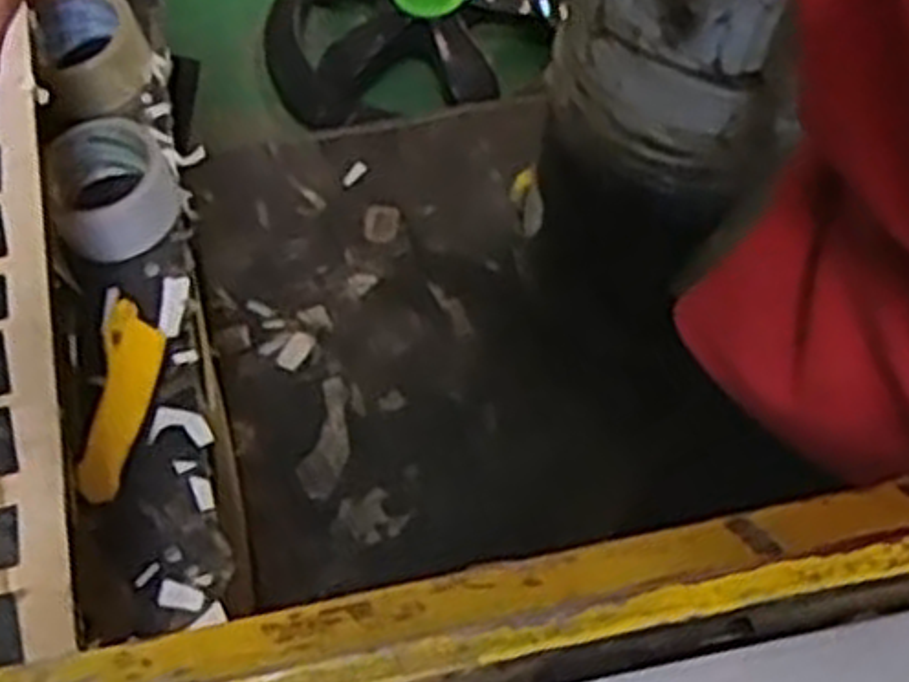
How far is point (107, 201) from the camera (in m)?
0.951
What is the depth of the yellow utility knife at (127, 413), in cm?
87.3
